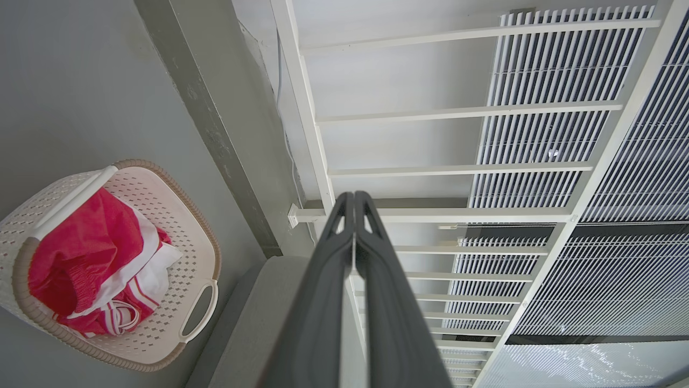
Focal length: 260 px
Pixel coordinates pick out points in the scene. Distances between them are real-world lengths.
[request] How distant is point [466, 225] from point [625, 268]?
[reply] Between point [625, 268] and point [466, 225], the distance is 70.5 cm.
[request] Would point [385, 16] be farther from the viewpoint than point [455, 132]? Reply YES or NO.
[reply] NO.
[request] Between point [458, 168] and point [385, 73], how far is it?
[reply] The distance separating point [385, 73] and point [458, 168] is roughly 40.2 cm.
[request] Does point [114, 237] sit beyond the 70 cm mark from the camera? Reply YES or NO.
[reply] NO.
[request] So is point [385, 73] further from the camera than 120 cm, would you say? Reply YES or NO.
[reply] NO.
